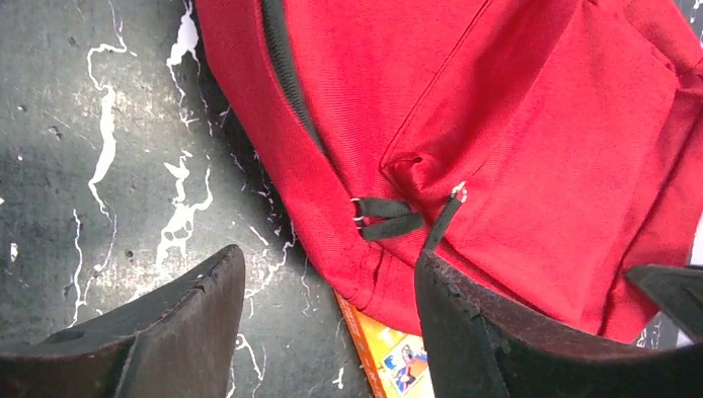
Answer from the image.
**What's the depth to the surface at <439, 80>? A rough figure will do. Reply in plain English.**
The surface at <439, 80> is at a depth of 29 cm.

**Determine whether the surface at <355, 16> or the surface at <512, 200> is closer to the camera. Reply in plain English.**
Between the surface at <355, 16> and the surface at <512, 200>, the lens is nearest to the surface at <355, 16>.

**From this vantage point, how far off is the surface at <343, 140>? A rough figure will do. Reply in plain English.**
In camera coordinates, the surface at <343, 140> has a depth of 24 cm.

